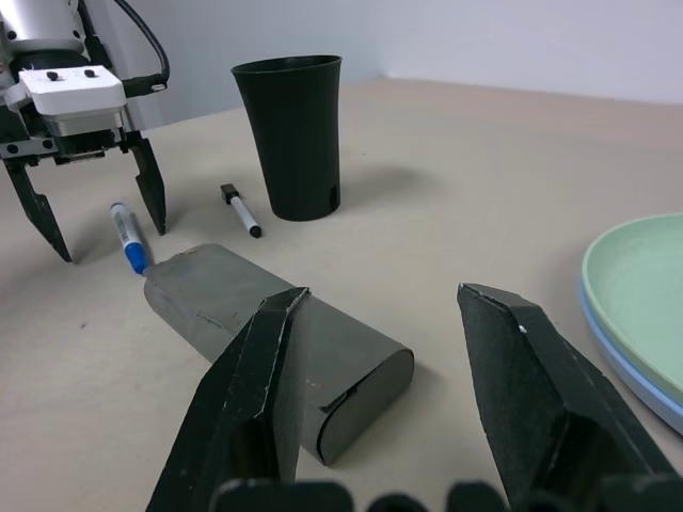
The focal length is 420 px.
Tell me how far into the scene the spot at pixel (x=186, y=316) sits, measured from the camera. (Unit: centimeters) 21 centimeters.
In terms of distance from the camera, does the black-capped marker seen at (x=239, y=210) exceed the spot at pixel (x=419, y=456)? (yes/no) Yes.
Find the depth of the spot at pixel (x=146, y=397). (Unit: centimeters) 19 centimeters.
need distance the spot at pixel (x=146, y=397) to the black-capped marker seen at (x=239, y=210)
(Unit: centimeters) 17 centimeters.
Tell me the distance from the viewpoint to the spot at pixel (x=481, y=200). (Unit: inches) 13 inches.
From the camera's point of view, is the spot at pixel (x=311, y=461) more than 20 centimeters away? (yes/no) No.
